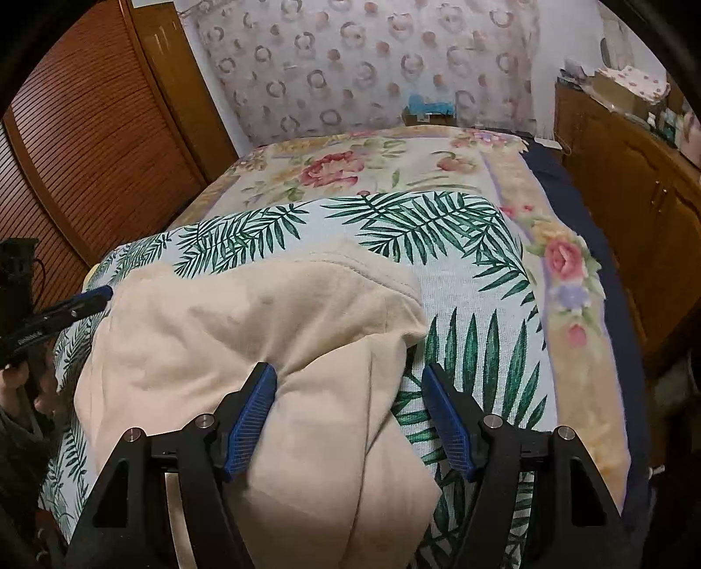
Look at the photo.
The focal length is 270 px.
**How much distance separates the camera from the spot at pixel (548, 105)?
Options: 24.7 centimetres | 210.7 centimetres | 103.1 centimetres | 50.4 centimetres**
103.1 centimetres

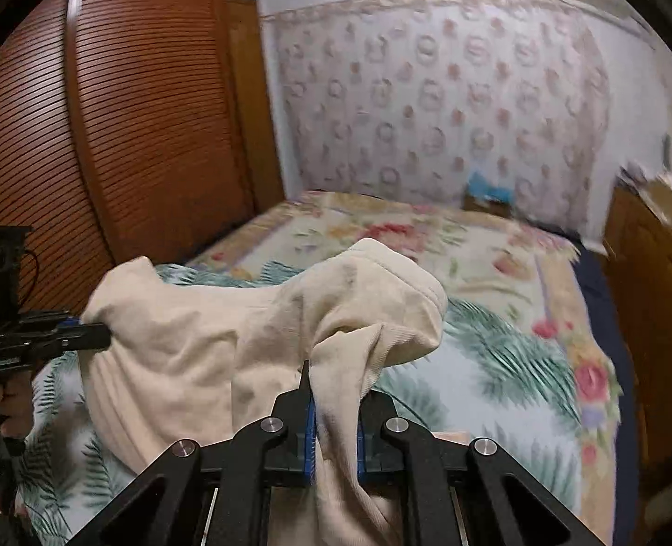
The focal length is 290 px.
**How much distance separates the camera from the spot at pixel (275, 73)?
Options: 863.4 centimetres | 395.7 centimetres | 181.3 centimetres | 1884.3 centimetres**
181.3 centimetres

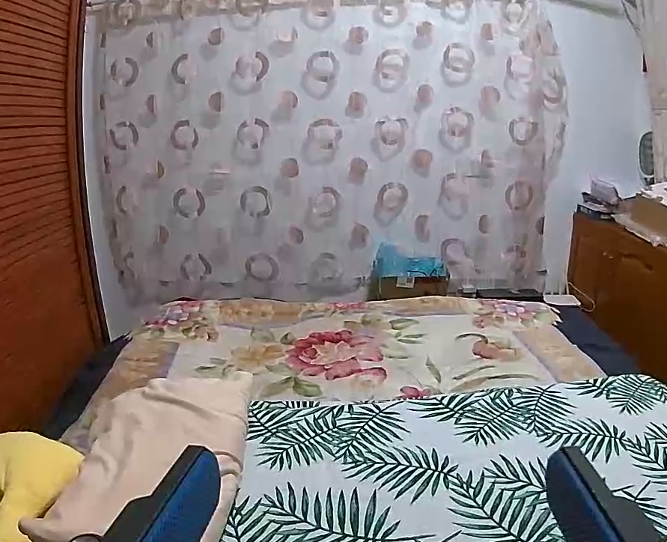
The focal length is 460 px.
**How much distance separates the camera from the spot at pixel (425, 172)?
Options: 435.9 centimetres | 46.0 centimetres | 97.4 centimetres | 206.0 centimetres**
206.0 centimetres

